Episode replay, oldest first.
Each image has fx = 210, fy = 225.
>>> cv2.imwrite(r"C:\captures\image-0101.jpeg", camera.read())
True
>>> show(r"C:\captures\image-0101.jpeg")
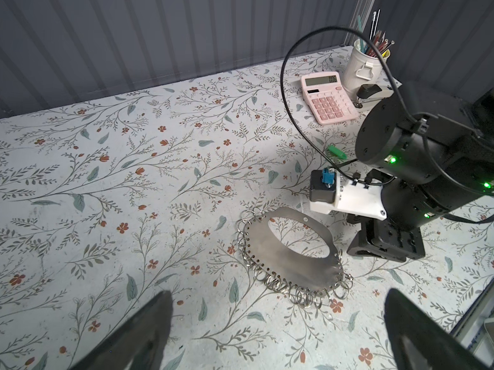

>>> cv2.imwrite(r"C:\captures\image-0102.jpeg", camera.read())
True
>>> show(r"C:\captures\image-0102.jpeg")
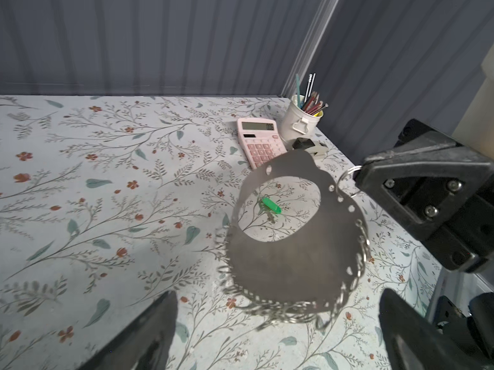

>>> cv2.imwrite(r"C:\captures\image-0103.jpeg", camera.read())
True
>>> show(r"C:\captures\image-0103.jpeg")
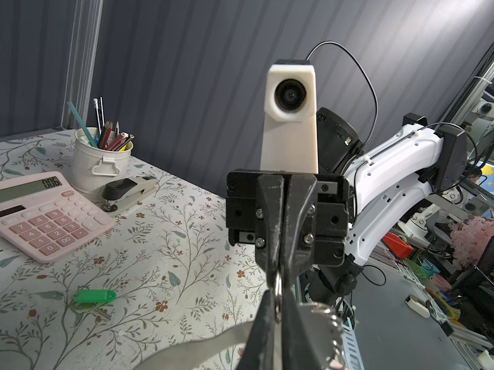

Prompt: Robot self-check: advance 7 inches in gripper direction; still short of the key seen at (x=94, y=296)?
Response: Nope

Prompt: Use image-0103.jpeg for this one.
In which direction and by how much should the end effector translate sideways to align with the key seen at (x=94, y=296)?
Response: Roughly 10.0 inches left.

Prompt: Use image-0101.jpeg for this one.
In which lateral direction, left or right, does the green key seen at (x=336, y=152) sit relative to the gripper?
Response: From what I can see, right.

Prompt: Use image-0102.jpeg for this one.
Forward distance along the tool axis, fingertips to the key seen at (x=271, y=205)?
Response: It's 12.0 inches.

